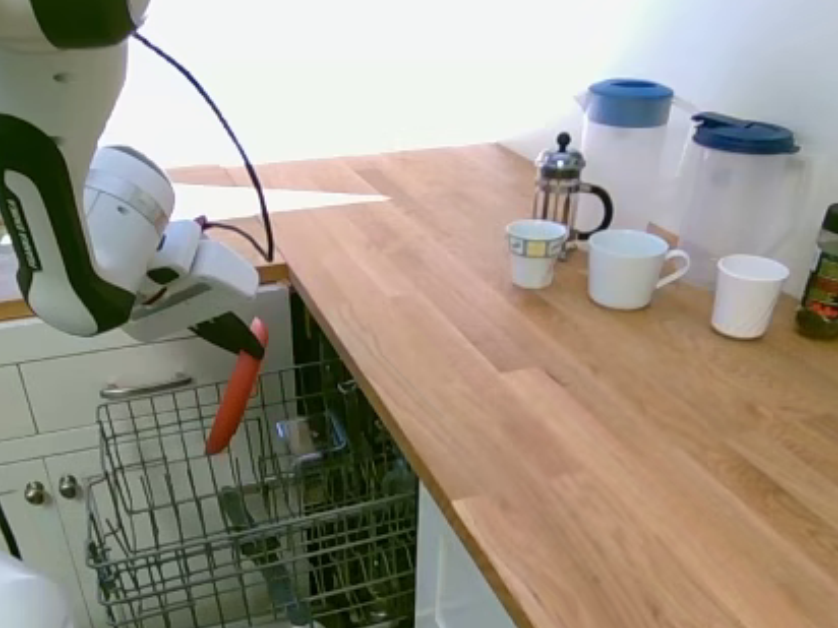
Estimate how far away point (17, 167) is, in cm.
54.0
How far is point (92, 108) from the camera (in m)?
0.537
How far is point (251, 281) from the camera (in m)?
0.853
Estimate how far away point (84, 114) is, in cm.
53.4
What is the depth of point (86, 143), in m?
0.553
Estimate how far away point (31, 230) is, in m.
0.599
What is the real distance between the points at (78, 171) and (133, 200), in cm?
13.9
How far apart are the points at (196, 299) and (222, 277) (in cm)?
5.9
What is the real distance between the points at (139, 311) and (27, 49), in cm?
44.2
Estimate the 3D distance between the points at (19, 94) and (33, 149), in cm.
3.5
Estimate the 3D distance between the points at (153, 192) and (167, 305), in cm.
19.2
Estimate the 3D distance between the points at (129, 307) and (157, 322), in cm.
21.5
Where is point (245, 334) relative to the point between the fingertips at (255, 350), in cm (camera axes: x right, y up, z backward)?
-0.8, 1.7, 2.9
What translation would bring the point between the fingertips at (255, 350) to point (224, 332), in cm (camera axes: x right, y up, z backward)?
-2.8, 1.7, 5.2
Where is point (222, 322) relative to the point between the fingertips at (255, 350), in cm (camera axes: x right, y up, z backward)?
-2.7, 2.7, 6.8
